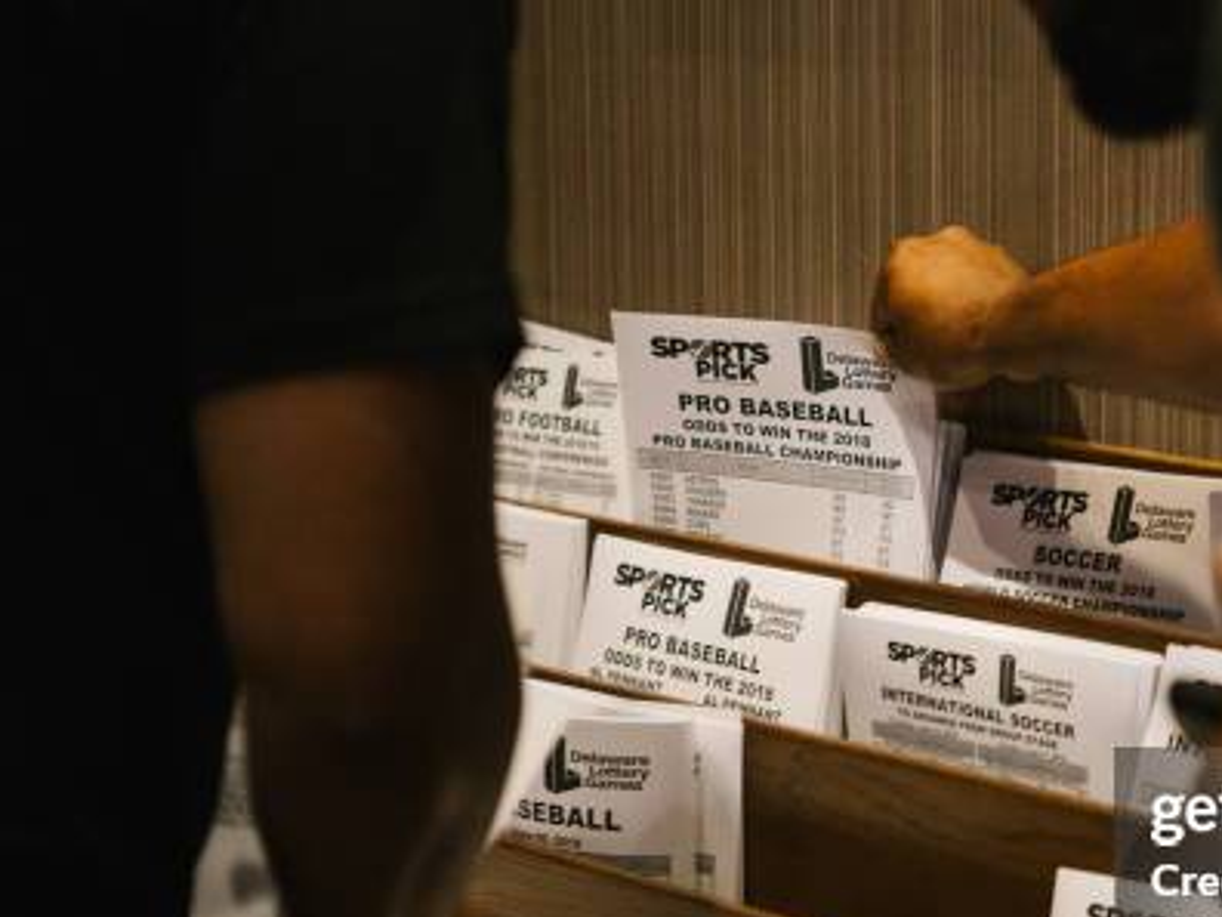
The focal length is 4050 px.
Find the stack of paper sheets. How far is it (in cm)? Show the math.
Position in the image: (782, 439)
Edge pixels: (621, 375), (936, 501)
Span in pixels = sqrt((936 - 621)^2 + (501 - 375)^2) = 339 px
Actual span ≈ 22.5 cm
Distance from the camera = focal length * actual span / span in pixels = 4050 * 22.5 / 339 = 268.8 cm
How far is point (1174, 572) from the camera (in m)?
2.473
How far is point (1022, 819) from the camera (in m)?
2.348
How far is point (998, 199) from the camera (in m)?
2.639
